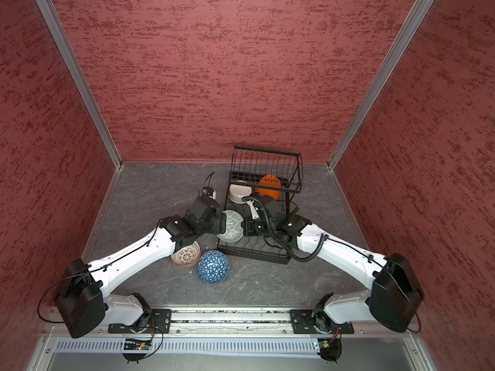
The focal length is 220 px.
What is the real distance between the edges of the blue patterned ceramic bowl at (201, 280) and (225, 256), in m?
0.12
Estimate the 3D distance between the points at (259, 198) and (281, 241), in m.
0.15
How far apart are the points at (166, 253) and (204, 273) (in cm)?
34.0
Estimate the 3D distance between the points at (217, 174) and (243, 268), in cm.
50.7
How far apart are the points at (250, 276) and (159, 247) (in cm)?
48.0
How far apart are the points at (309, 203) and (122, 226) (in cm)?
88.0
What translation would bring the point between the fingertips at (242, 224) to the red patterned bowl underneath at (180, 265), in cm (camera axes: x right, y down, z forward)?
-22.8, 14.4, -3.2
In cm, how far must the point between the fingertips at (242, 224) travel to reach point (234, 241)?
7.5
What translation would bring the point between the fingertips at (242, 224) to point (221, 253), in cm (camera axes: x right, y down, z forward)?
-7.7, 10.5, -2.1
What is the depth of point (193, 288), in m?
0.82
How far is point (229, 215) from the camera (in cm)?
86.2
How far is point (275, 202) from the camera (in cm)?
63.7
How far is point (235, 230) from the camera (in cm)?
86.1
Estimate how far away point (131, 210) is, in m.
1.03
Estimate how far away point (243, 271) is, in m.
0.86
